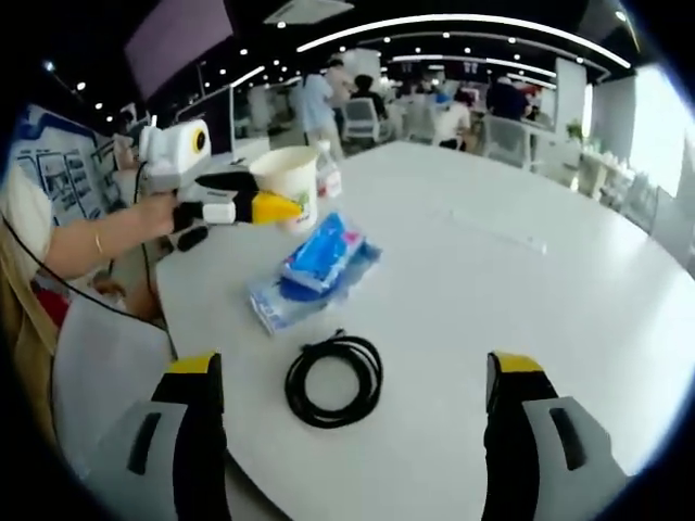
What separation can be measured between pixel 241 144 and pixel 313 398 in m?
2.204

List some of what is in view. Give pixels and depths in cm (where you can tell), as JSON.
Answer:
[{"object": "coiled black cable", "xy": [333, 378]}, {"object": "round white table", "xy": [489, 271], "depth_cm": 33.5}]

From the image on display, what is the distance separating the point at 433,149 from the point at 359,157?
1.160ft

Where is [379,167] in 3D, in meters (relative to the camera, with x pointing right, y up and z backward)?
(0.094, 0.305, -0.751)

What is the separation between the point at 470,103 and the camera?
2.182m

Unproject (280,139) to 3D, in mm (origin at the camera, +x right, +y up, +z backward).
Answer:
(-1639, 2683, -4636)

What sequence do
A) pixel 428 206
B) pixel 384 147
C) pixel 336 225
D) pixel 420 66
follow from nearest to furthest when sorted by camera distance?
pixel 336 225
pixel 428 206
pixel 384 147
pixel 420 66

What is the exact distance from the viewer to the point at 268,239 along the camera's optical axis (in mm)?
477

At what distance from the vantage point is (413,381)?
8.87 inches

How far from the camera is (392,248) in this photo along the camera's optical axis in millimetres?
409

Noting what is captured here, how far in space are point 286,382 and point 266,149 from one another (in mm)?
2131

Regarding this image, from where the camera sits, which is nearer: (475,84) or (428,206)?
(428,206)

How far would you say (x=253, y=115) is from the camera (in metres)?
4.249

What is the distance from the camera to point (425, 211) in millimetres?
499

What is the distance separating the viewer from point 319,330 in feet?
0.961

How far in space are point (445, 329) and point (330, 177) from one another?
0.339 meters

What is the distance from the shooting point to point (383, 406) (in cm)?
20.7

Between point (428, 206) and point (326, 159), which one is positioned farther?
point (428, 206)
